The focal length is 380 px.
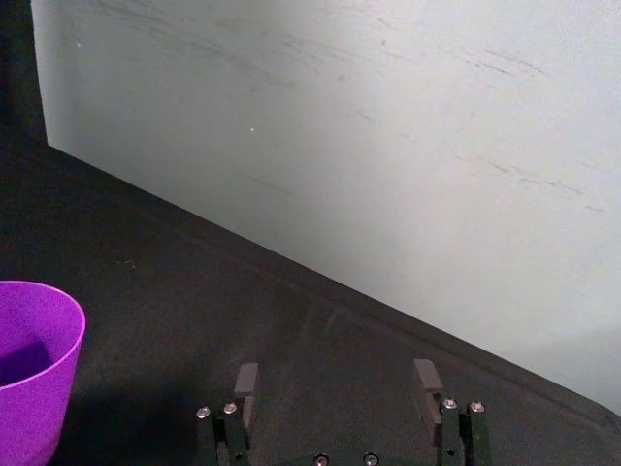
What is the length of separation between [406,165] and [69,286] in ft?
1.701

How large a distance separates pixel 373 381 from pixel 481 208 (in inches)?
16.40

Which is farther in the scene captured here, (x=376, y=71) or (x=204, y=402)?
(x=376, y=71)

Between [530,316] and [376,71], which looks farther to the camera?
[530,316]

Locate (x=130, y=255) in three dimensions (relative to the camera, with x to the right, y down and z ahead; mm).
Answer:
(-167, 21, 355)

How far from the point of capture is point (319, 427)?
0.282 metres

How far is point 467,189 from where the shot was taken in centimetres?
63.0

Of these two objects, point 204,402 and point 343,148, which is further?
point 343,148

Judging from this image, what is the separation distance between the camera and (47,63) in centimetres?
80.9

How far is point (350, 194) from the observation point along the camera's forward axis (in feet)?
2.282

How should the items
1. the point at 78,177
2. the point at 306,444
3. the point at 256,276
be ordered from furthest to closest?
the point at 78,177 > the point at 256,276 > the point at 306,444

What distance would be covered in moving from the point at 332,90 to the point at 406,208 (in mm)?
238

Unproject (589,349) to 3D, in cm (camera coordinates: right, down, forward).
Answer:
(49.1, 20.4, 66.4)

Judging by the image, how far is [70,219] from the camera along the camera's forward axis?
37.1cm

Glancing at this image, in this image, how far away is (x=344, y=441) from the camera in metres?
0.285

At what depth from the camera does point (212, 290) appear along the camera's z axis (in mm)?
351

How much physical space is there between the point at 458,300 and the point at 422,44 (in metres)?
0.444

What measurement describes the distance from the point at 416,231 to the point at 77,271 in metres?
0.531

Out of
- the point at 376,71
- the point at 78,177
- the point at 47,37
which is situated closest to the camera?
the point at 78,177

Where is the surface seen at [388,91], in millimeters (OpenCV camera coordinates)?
(127, -229, 614)

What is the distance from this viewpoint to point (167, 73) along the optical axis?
725 mm

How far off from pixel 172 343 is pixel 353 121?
1.585 ft

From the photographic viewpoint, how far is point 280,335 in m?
0.333
